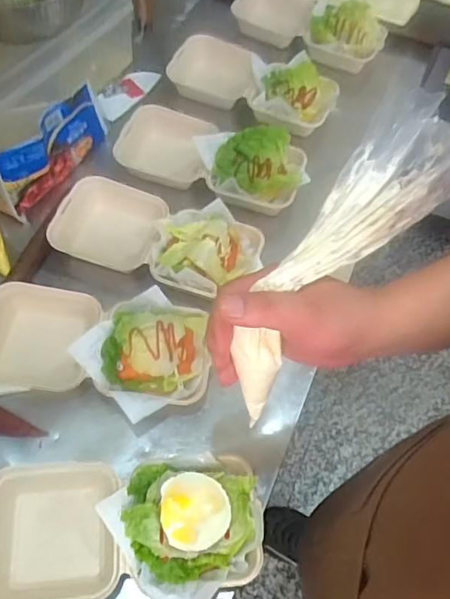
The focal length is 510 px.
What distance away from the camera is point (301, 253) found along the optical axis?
378 mm

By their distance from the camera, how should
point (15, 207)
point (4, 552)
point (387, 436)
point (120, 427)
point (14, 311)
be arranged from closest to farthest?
point (4, 552) < point (120, 427) < point (14, 311) < point (15, 207) < point (387, 436)

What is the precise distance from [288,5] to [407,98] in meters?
0.875

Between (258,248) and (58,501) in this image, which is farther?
(258,248)

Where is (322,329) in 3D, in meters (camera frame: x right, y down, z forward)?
(0.070, 0.022, 0.364)

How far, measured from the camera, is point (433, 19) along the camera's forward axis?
1.167m

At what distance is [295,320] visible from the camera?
0.359 meters

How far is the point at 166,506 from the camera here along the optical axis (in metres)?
0.521

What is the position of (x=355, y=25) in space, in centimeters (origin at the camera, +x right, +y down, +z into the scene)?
(25.8, -53.9, 107.6)

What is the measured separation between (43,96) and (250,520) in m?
0.759

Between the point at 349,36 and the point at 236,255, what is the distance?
0.601 m

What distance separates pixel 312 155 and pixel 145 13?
0.486m

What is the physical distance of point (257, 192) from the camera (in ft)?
2.662

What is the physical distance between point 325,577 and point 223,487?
161 mm

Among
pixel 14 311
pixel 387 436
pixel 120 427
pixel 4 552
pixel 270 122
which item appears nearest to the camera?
pixel 4 552

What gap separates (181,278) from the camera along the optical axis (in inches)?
27.88

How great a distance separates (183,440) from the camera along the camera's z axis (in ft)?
2.076

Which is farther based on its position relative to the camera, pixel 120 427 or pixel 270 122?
pixel 270 122

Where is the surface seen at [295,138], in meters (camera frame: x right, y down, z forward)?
(0.122, -0.276, 0.918)

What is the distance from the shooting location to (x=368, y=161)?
1.304ft

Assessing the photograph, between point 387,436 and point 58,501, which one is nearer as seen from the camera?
point 58,501

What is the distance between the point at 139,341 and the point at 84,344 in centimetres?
7.4

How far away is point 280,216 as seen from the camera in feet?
2.723
